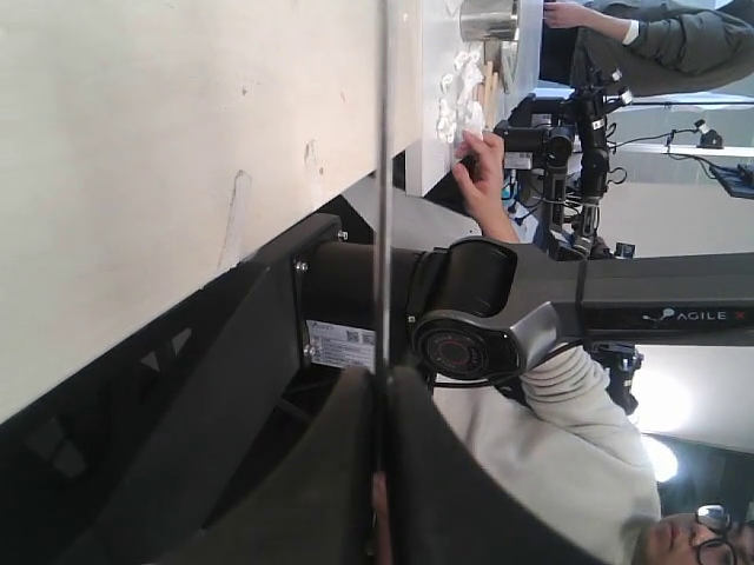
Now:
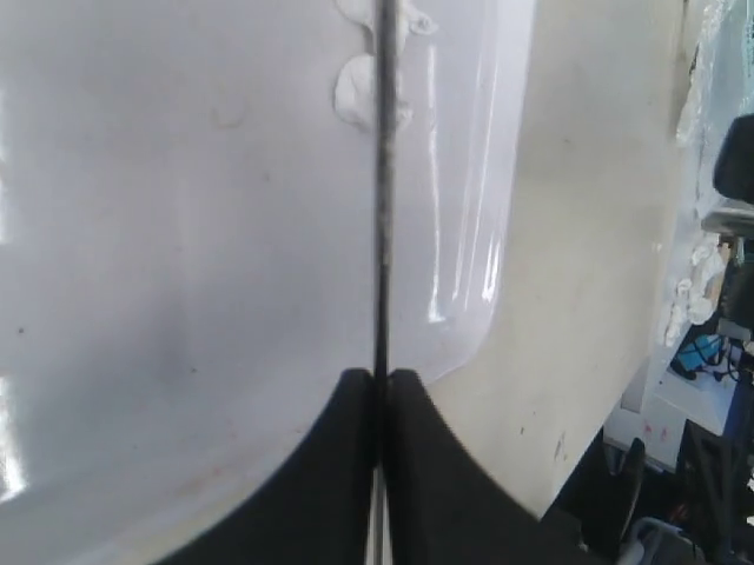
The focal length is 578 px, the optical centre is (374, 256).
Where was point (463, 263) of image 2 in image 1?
out of view
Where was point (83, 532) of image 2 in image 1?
out of view
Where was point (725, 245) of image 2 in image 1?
[489, 64]
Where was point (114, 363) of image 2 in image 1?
out of view
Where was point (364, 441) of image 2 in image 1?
on the gripper
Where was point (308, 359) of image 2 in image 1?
out of view
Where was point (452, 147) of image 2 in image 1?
out of view
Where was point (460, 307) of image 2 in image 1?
out of view
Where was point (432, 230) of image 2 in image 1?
out of view
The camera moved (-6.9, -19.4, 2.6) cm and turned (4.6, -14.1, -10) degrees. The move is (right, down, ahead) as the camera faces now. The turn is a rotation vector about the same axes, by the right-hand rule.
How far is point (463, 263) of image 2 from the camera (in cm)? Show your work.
In image 1: out of view, so can't triangulate
Depth by eye: about 25.8 cm
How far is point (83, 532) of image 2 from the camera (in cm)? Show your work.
In image 1: out of view, so can't triangulate
Depth by eye: about 13.2 cm
